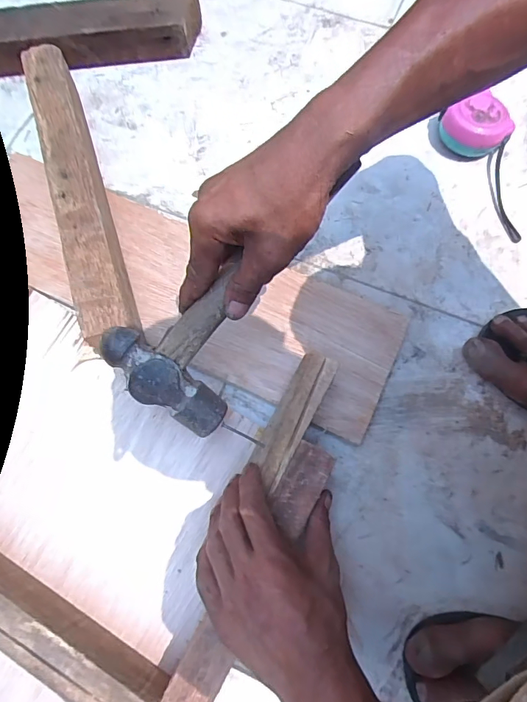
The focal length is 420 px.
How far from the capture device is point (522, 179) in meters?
0.525

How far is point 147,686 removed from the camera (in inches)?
12.86

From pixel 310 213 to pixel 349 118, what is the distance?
0.056 m

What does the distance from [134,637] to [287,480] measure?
0.654ft

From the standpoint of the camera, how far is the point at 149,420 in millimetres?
424

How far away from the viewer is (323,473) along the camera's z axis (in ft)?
1.169

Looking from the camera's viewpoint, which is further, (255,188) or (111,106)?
(111,106)

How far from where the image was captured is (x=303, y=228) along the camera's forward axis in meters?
0.271

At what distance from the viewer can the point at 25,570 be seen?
0.389 m

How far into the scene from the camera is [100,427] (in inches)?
16.54

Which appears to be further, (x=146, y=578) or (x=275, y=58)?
(x=275, y=58)

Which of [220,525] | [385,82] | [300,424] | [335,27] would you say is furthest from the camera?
[335,27]

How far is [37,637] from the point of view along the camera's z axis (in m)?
0.321

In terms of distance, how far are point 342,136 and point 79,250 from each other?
28.1 cm

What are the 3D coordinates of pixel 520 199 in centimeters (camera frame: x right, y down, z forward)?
(31.6, -18.6, 51.9)

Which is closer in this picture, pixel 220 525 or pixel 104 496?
pixel 220 525

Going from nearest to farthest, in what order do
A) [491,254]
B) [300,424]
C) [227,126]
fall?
[300,424]
[491,254]
[227,126]

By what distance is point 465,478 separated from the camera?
1.371 feet

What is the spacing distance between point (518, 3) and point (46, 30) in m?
0.545

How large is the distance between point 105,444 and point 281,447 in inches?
6.97

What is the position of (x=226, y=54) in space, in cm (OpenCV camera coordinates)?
(-5.1, -40.5, 57.8)

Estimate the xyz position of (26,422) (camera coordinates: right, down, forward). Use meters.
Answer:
(-0.238, 0.072, 0.424)

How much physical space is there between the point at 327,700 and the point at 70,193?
477 millimetres
